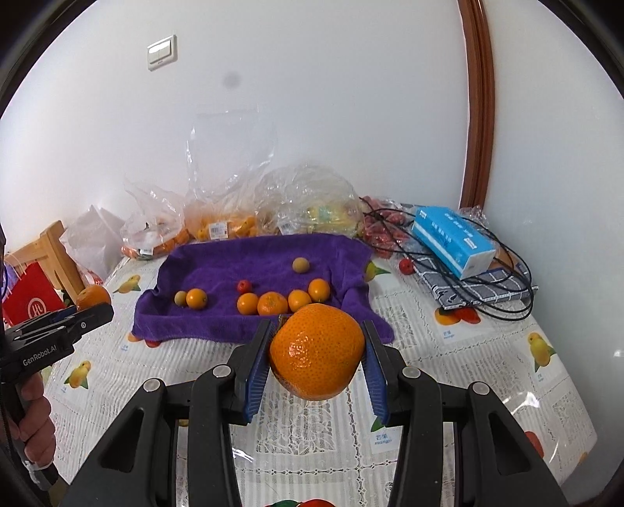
distance from camera to the point at 165,193: 417 millimetres
camera depth of the point at 238,158: 374 millimetres
depth of the point at 453,249: 357 millimetres
